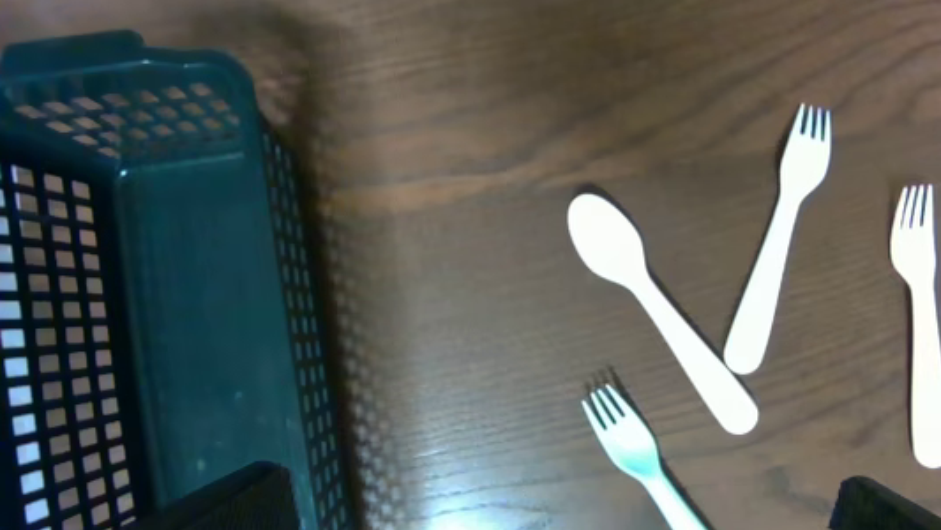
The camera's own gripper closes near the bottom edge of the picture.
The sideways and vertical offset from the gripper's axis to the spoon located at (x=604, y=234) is 24 mm right and 24 mm down.
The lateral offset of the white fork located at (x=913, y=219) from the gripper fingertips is 203 mm right.
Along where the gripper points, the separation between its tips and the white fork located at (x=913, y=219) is 248 mm.
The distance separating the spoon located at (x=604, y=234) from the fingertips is 234 mm.
